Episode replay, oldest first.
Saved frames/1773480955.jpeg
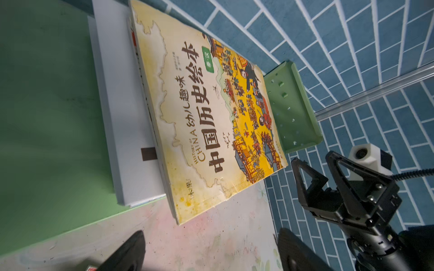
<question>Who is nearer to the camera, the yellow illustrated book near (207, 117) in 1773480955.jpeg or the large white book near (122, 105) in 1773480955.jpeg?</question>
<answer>Going with the large white book.</answer>
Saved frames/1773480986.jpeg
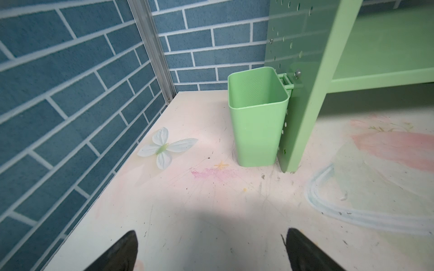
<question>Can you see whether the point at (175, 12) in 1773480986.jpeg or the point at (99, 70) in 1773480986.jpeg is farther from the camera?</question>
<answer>the point at (175, 12) in 1773480986.jpeg</answer>
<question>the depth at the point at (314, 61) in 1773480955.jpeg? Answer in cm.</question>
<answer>I'd say 38.7cm.</answer>
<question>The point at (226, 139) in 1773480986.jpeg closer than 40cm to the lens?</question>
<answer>Yes</answer>
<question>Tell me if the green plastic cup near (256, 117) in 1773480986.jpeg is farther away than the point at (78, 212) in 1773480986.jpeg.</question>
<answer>No</answer>
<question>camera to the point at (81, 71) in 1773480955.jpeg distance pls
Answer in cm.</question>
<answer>14.3cm, roughly.</answer>
